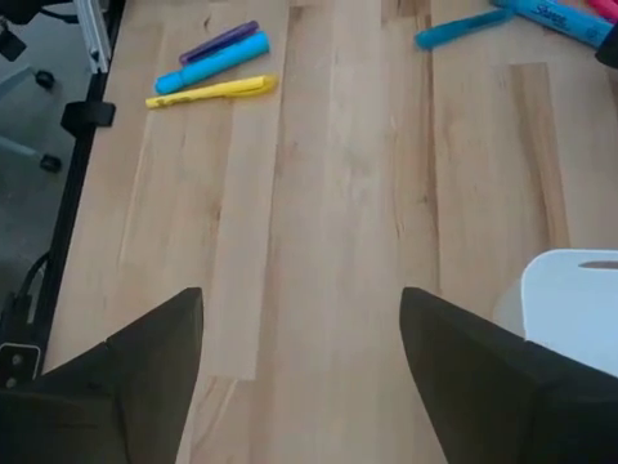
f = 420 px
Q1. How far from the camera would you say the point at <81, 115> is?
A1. It's roughly 416 millimeters from the lens.

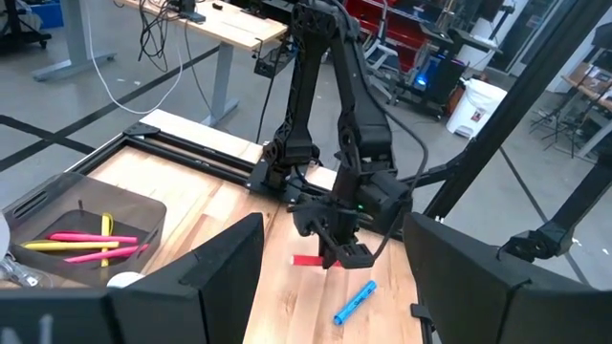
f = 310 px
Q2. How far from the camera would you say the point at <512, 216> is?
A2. It's roughly 2646 millimeters from the lens.

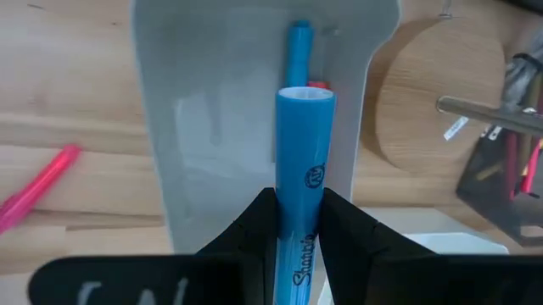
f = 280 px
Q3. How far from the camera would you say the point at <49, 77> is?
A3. It's roughly 180 millimeters from the lens.

